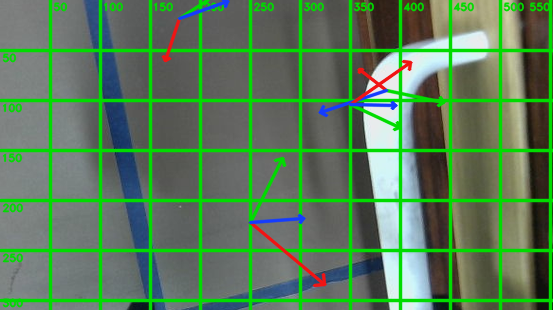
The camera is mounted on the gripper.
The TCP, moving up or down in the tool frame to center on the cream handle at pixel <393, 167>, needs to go 0.055 m up.
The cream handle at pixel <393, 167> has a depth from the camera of 0.133 m.
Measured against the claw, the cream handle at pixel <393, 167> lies right.
